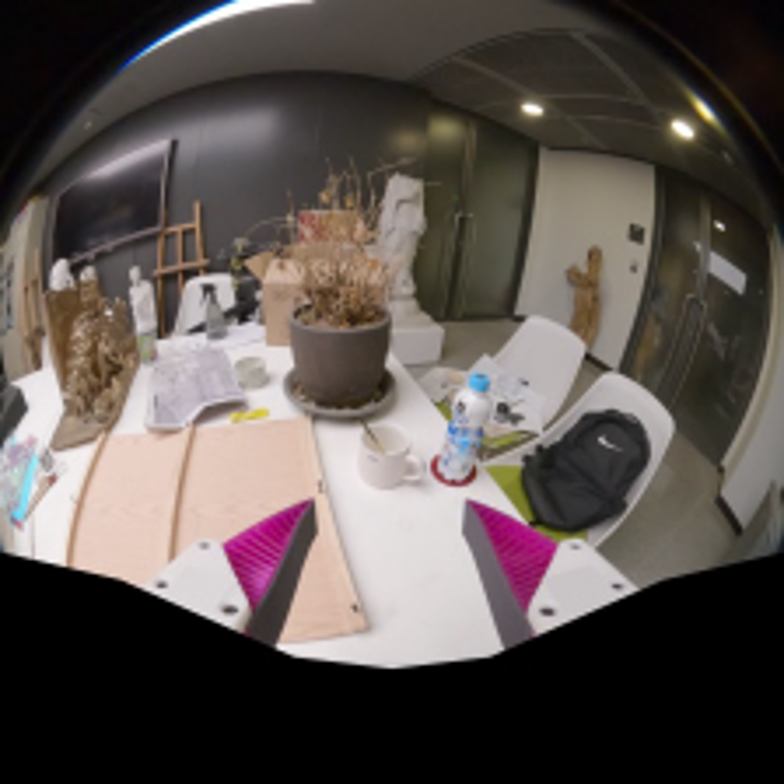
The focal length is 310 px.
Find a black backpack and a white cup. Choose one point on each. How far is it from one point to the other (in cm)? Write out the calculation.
Black backpack: pixel (582, 481), depth ≈ 77.5 cm
White cup: pixel (393, 467), depth ≈ 48.6 cm
Gap across the image ≈ 59.8 cm
Depth gap = 77.5 - 48.6 = 28.9 cm
Total distance = sqrt(gap across the image^2 + depth gap^2) = sqrt(59.8^2 + 28.9^2) = 66.4 cm
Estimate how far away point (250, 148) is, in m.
1.64
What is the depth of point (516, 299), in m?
3.96
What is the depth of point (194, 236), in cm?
182.7
